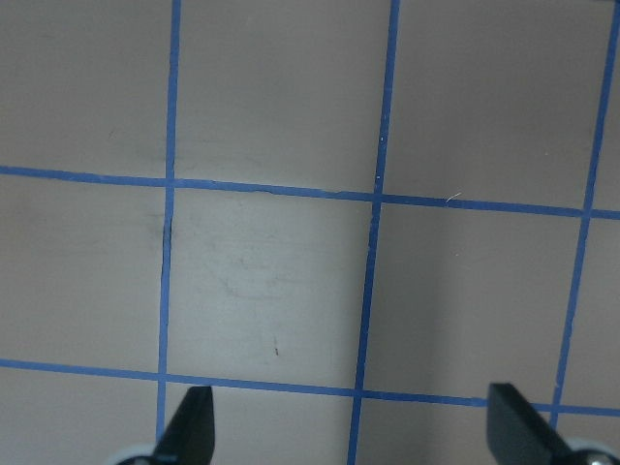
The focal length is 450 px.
range the surface at 387,305 to the surface at 481,318 ... 11.3 cm
lens-to-surface at 481,318 distance ... 52.9 cm
Euclidean distance the surface at 97,104 to the surface at 84,437 ... 40.7 cm
the surface at 387,305 distance to camera ... 53.0 cm
depth reading for the surface at 377,234 ... 52.0 cm
camera range to the surface at 97,104 ... 50.8 cm
camera range to the surface at 84,437 ... 55.8 cm
camera-to-surface at 116,316 distance ... 53.8 cm
